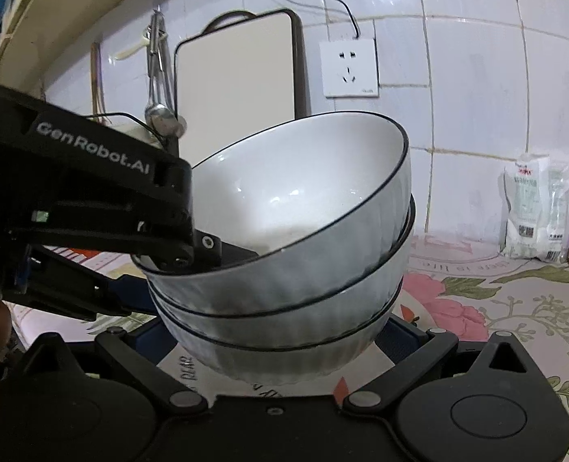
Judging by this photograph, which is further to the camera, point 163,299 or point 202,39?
point 202,39

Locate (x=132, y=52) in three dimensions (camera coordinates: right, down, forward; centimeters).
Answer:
(-30.6, -37.3, 48.5)

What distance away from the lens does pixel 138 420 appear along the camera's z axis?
0.145 feet

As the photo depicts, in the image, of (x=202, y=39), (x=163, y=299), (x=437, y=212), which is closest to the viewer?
(x=163, y=299)

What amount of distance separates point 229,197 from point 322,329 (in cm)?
9.7

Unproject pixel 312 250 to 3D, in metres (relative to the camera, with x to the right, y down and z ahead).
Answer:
(0.007, 0.005, 0.076)

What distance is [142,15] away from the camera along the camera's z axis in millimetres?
528

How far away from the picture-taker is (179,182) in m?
0.08

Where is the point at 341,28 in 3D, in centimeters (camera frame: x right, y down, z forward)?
(8.8, -30.9, 37.9)

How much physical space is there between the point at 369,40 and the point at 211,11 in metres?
0.31

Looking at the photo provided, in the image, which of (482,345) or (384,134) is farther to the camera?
(384,134)

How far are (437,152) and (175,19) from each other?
1.875 ft

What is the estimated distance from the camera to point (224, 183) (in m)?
0.16

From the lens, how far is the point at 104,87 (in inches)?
26.86

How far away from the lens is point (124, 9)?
54.6 centimetres

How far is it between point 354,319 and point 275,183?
93 millimetres

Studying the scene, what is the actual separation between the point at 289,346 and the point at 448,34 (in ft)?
1.46

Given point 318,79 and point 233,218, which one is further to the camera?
point 318,79

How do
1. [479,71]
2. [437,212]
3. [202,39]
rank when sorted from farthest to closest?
1. [202,39]
2. [437,212]
3. [479,71]

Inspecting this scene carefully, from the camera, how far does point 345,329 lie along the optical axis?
9.3 cm

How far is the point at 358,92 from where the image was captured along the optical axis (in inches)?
15.99

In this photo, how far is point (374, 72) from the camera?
0.38 metres

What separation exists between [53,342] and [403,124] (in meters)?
0.45
